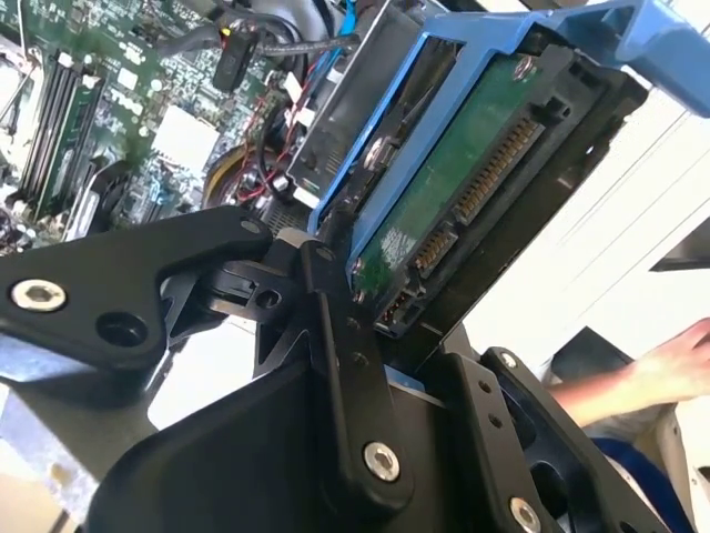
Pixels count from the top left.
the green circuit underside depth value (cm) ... 9.8
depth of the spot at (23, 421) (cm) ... 6.1
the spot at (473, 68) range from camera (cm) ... 10.8
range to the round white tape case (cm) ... Not in this picture.
